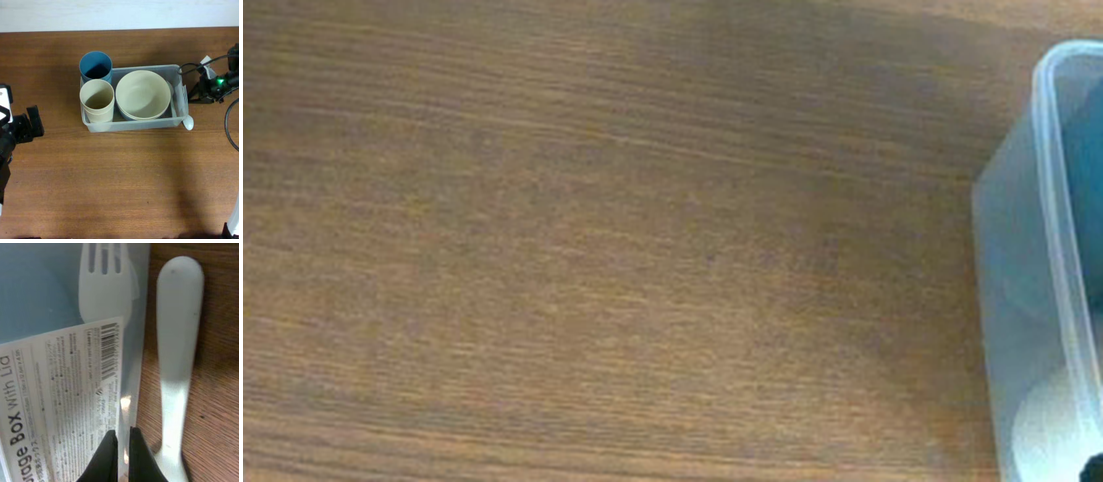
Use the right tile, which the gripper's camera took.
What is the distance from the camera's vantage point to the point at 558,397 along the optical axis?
0.353 meters

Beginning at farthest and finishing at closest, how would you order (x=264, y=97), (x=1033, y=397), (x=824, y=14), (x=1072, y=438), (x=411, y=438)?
1. (x=824, y=14)
2. (x=264, y=97)
3. (x=411, y=438)
4. (x=1033, y=397)
5. (x=1072, y=438)

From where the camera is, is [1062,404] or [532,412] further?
[532,412]

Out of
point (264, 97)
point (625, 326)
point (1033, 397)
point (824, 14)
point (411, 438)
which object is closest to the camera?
point (1033, 397)

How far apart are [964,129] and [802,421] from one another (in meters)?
0.171

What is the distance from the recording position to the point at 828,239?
0.392 metres

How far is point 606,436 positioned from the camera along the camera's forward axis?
0.349 m

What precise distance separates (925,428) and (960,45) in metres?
0.204

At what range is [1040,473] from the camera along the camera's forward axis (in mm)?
321

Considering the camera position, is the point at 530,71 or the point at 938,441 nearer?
the point at 938,441

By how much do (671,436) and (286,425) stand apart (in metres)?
0.153

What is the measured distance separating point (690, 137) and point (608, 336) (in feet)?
0.346

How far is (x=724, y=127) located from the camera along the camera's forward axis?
0.412 metres

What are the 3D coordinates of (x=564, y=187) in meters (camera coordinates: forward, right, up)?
(0.392, -0.050, 0.025)

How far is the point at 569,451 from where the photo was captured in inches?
13.59

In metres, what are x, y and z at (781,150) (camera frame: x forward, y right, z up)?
(0.409, 0.052, 0.044)

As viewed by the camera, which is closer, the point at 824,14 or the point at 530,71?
the point at 530,71

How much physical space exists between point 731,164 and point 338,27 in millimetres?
207

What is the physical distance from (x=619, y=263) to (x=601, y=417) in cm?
6.8

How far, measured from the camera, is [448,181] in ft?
1.275

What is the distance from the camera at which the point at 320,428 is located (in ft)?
1.117

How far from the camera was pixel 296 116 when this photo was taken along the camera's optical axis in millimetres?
396

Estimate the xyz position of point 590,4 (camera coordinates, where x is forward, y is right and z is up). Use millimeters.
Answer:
(435, -43, 122)
